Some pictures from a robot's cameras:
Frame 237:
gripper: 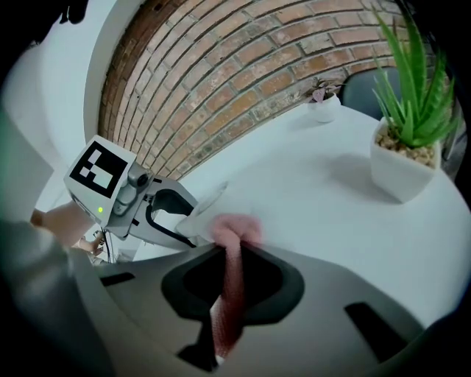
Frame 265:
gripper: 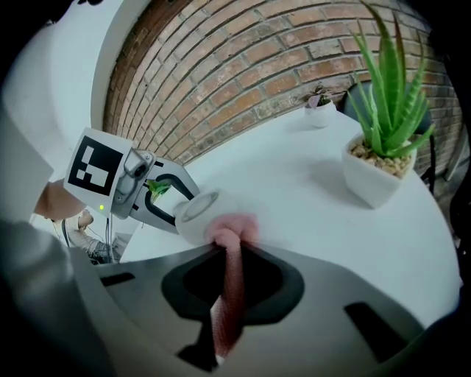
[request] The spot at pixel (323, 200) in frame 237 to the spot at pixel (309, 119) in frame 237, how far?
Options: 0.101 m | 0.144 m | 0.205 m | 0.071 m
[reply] 0.205 m
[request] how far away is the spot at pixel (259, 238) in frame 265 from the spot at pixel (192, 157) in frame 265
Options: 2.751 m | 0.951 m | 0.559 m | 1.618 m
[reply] 0.559 m
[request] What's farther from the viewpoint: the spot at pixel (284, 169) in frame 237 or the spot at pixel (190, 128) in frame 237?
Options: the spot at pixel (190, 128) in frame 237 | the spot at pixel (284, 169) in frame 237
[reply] the spot at pixel (190, 128) in frame 237
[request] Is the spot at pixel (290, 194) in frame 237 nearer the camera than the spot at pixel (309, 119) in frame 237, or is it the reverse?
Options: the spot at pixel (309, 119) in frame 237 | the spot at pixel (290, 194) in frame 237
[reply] the spot at pixel (290, 194) in frame 237
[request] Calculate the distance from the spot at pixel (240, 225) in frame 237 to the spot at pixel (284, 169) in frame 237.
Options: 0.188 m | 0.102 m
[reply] 0.102 m
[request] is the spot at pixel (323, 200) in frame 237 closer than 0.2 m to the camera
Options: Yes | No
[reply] Yes
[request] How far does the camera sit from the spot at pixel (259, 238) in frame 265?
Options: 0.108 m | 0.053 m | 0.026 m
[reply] 0.108 m
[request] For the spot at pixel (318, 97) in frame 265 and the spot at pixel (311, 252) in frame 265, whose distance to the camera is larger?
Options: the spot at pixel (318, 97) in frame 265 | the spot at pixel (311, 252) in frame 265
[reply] the spot at pixel (318, 97) in frame 265
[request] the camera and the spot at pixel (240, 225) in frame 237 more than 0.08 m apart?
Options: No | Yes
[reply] Yes
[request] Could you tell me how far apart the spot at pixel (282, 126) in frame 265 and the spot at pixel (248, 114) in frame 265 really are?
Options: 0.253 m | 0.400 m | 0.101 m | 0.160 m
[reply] 0.160 m
